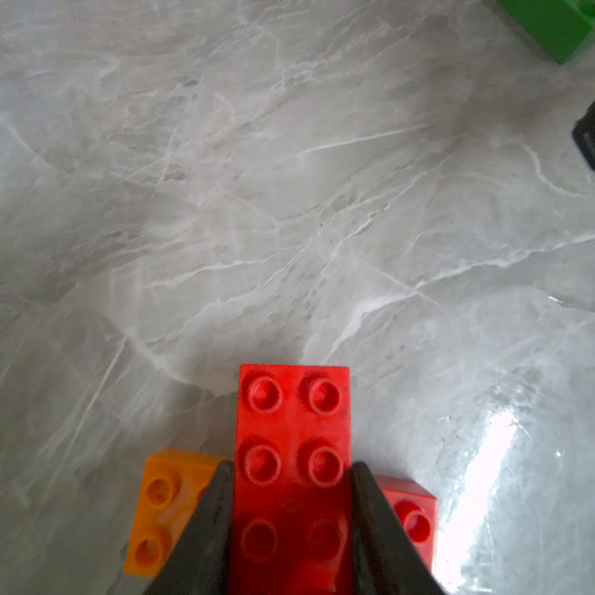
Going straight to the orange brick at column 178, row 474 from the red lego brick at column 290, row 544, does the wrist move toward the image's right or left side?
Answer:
Left
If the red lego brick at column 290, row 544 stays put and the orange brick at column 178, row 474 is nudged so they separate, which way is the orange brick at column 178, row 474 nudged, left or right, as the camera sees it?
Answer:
Left
